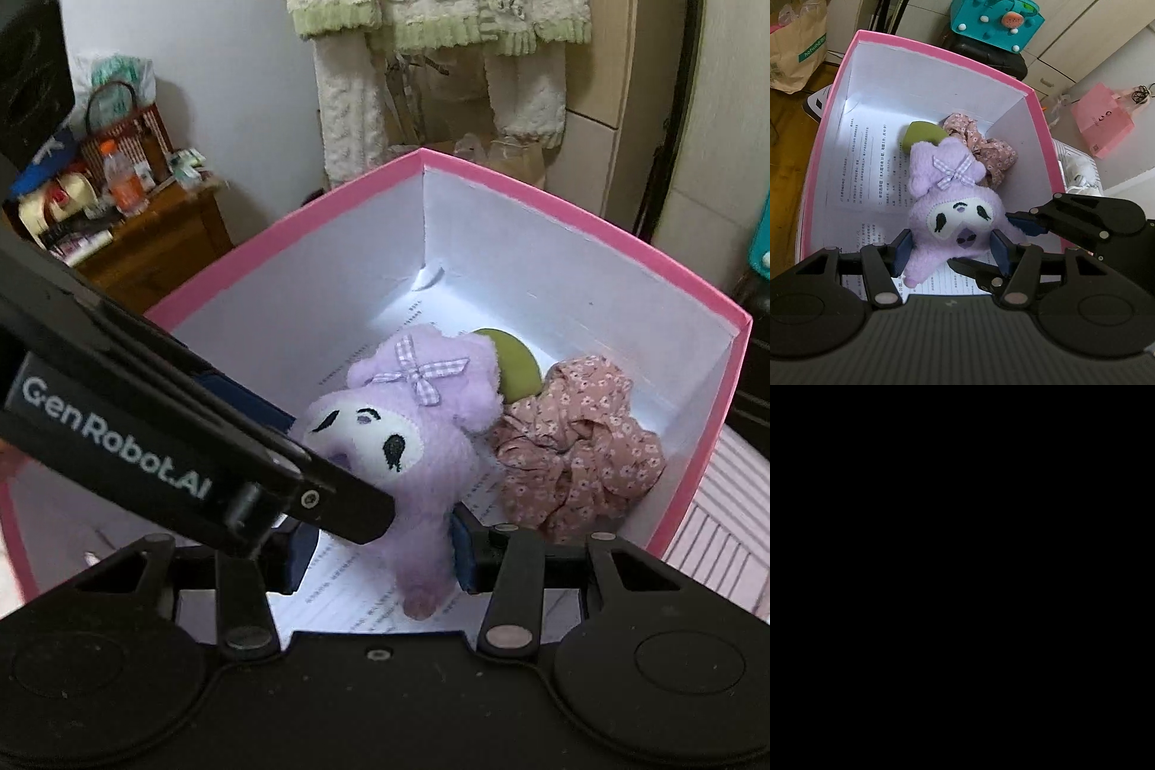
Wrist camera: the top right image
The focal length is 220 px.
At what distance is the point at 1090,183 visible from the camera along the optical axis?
33.8 centimetres

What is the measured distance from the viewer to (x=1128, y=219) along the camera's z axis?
0.432ft

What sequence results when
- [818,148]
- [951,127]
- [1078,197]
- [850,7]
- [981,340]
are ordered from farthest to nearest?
[850,7] → [951,127] → [1078,197] → [818,148] → [981,340]

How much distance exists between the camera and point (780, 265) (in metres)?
0.577

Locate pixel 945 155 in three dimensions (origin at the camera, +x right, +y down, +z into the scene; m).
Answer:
(-0.013, -0.029, 0.171)

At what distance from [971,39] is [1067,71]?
659mm

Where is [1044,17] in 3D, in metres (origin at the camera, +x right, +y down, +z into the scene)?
(0.365, -0.739, 0.669)

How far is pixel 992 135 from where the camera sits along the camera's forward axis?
295mm

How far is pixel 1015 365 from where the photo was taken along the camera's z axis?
0.035 metres

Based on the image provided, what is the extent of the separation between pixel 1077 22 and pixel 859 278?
1.156 meters

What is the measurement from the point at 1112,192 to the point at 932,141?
102.4cm

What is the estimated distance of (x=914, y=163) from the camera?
166mm

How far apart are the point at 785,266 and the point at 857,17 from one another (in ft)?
3.596

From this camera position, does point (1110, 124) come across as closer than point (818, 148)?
No

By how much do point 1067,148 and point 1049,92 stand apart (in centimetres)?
90.9

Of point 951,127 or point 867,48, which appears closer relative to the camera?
point 867,48

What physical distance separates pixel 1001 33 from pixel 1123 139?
0.708 meters

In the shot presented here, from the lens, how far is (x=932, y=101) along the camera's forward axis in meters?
0.241

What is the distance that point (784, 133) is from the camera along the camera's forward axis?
708 mm

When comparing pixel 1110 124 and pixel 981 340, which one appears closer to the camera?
pixel 981 340

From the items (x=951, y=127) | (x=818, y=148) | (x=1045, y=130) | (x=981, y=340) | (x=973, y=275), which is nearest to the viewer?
(x=981, y=340)

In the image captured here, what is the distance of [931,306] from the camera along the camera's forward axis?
2.20 inches

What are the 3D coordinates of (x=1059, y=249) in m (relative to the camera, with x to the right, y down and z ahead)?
(0.092, 0.055, 0.189)
